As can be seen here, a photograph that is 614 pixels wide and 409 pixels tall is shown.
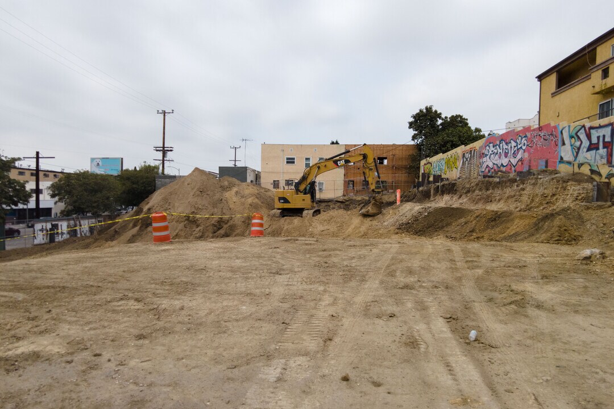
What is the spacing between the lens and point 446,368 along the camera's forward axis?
3559 millimetres

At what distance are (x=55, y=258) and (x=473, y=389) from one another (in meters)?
9.87

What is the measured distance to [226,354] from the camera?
3.82 m

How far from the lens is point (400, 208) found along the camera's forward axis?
1688 cm

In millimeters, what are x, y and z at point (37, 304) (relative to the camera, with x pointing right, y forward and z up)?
(-3969, 5359, -1476)

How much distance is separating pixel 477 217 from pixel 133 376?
12.3 metres

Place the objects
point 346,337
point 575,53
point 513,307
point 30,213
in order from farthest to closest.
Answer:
1. point 30,213
2. point 575,53
3. point 513,307
4. point 346,337

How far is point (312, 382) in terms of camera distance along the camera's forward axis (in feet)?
10.8

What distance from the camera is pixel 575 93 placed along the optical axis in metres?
20.4

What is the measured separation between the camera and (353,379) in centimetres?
336

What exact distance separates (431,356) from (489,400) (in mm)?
812

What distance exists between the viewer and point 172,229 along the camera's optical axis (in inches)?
711

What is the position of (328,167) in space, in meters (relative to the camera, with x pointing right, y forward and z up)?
(1.21, 20.69, 2.11)

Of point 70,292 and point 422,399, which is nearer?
point 422,399

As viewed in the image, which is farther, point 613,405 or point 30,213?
point 30,213

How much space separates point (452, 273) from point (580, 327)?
2668mm

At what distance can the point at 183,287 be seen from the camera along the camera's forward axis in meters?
6.25

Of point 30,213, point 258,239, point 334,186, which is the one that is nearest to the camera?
point 258,239

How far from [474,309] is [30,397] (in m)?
5.11

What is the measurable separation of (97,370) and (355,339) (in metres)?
2.65

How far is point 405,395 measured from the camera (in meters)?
3.09

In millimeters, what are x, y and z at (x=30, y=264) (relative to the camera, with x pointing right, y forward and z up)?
(-6193, 8156, -1356)

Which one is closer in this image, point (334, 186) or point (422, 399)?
point (422, 399)
